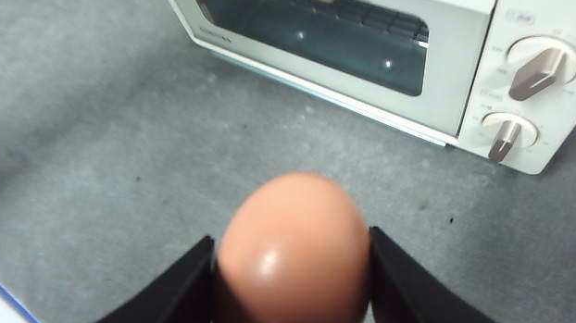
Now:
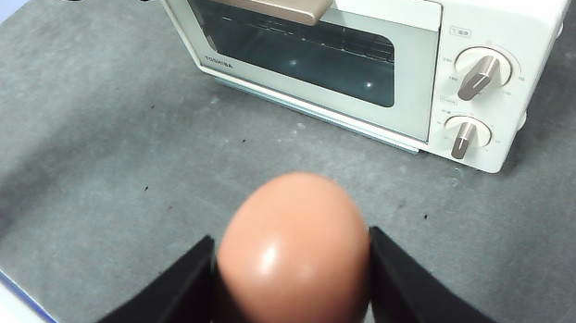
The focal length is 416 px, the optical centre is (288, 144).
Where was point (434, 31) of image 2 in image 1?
[485, 14]
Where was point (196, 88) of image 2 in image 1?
[191, 63]
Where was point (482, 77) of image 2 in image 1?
[544, 76]
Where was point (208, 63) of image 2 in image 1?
[203, 35]
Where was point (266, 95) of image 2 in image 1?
[270, 75]
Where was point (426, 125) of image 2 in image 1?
[458, 119]
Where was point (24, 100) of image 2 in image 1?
[3, 74]
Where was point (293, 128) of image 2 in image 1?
[300, 112]
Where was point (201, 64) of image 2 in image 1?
[195, 36]
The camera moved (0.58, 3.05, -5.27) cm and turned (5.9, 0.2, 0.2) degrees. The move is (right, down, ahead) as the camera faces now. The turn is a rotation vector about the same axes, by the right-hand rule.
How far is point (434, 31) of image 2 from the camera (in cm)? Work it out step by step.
Same point in image 1: (485, 14)
Lens distortion: small
With the camera's turn undone = (485, 14) rotated by (-5.9, -0.2, -0.2) degrees = (478, 59)
Shift in x = 478 − 434 = 44 px
Pixels from centre = 478 − 288 = 190 px
Depth = (focal length × move right − pixels from centre × move ahead) / shift = (416 × 0.58 − 190 × (-5.27)) / 44 = (241.28 − (-1001.3)) / 44 = 1242.58 / 44 = 28.2 cm
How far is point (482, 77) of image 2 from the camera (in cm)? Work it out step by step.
Same point in image 1: (544, 76)
Lens distortion: small
With the camera's turn undone = (544, 76) rotated by (-5.9, -0.2, -0.2) degrees = (539, 119)
Shift in x = 539 − 482 = 57 px
Pixels from centre = 539 − 288 = 251 px
Depth = (focal length × move right − pixels from centre × move ahead) / shift = (416 × 0.58 − 251 × (-5.27)) / 57 = (241.28 − (-1322.77)) / 57 = 1564.05 / 57 = 27.4 cm
